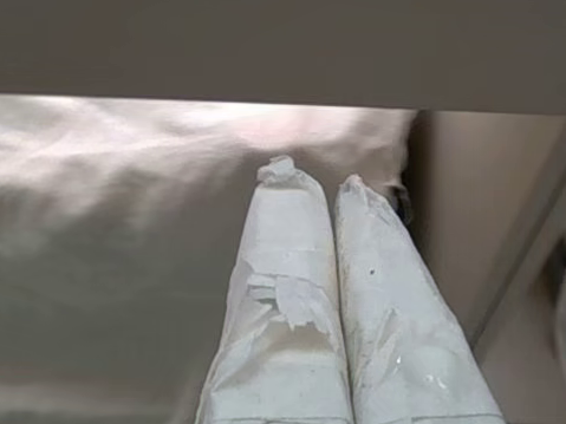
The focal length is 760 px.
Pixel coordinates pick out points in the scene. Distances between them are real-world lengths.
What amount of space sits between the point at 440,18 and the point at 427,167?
1.093 ft

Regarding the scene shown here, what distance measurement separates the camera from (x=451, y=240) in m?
0.59

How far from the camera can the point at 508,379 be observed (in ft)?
2.40

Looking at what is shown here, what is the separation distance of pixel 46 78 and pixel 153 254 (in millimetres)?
284

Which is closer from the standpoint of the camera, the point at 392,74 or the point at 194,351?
the point at 392,74

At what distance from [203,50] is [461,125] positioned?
27.6cm

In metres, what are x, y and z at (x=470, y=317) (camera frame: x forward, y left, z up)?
(0.549, -0.134, -0.075)

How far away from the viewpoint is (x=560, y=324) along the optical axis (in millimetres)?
743

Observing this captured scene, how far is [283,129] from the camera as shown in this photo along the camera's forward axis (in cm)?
60.1

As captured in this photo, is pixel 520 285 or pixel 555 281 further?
pixel 555 281

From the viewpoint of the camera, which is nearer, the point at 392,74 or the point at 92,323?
the point at 392,74

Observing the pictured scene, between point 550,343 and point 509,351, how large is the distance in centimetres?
4.2

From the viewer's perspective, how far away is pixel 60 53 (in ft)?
1.14

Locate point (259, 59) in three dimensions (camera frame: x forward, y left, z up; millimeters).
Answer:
(351, 11, 68)

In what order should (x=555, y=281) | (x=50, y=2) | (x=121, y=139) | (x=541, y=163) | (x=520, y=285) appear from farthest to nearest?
(x=555, y=281)
(x=121, y=139)
(x=520, y=285)
(x=541, y=163)
(x=50, y=2)

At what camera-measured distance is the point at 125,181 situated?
608 millimetres

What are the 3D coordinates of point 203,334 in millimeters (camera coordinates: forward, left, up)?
(655, 68, -106)

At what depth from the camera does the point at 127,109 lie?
24.84 inches

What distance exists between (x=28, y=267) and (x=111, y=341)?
0.10 metres

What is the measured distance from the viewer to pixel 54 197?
611 mm

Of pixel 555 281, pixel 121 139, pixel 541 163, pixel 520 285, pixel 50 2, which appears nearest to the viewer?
pixel 50 2

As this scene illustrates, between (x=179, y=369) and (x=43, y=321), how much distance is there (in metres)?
0.13

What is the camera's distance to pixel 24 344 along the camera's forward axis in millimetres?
677
